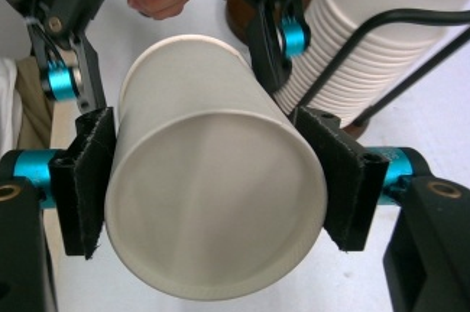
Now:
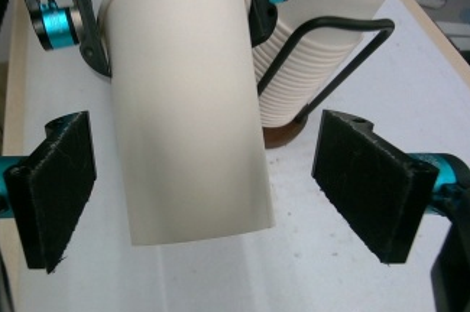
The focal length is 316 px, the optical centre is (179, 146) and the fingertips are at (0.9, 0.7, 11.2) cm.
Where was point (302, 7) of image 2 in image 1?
out of view
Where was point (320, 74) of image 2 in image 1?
[388, 74]
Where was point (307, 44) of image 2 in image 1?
[373, 40]
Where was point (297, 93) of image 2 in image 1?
[358, 94]
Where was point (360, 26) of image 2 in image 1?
[444, 20]
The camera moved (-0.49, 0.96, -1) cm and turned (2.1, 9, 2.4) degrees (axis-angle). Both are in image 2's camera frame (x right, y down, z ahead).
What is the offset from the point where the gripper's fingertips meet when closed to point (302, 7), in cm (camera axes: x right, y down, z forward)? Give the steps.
Match in image 1: out of view, so can't triangulate
Estimated depth ≈ 18.6 cm
Right of the camera ≈ 7.4 cm
Down from the camera ≈ -8.3 cm
Offset = (right, down, depth) − fingertips = (7.4, -8.3, 18.6) − (0.9, 0.7, 11.2) = (6.5, -9.0, 7.4) cm
Between the fingers? no
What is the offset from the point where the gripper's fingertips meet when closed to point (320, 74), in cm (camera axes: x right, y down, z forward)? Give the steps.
Match in image 1: (388, 74)
Lens distortion: small
Corrected for the turn = (388, 74) rotated by (-2.1, -9, -2.4) degrees = (319, 85)
Disparity in y = 85 − 74 = 11 px
Pixels from centre = 85 − 146 = -61 px
Depth = (focal length × move down − pixels from centre × move ahead) ÷ disparity = (316 × 0.96 − (-61) × (-1)) ÷ 11 = (303.36 − 61) ÷ 11 = 242.36 ÷ 11 = 22.0 cm
Right of the camera = (x − centre x) × depth ÷ focal length = (320 − 179) × 22.0 ÷ 316 = 9.8 cm
Down from the camera = (y − centre y) × depth ÷ focal length = (74 − 146) × 22.0 ÷ 316 = -5.0 cm
Offset = (right, down, depth) − fingertips = (9.8, -5.0, 22.0) − (0.9, 0.7, 11.2) = (8.9, -5.7, 10.8) cm
Between the fingers? no
